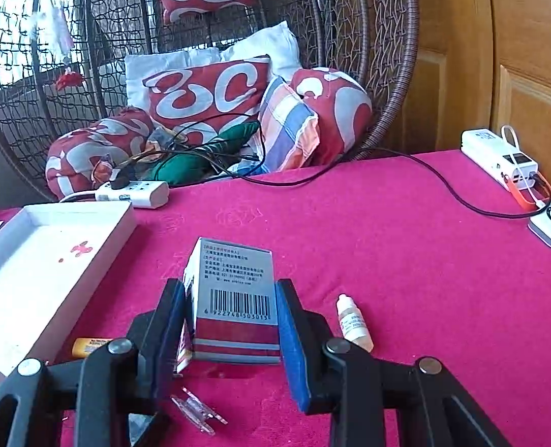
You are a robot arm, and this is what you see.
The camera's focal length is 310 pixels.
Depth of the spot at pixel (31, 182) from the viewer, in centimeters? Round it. around 51 cm
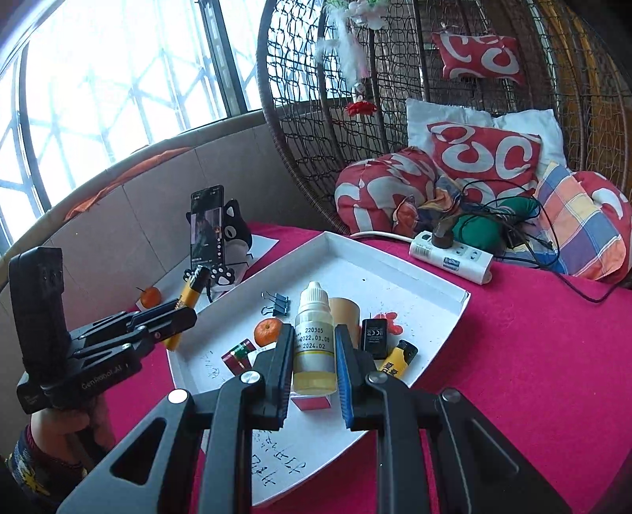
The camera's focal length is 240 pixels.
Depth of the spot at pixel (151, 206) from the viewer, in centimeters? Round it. around 43 cm
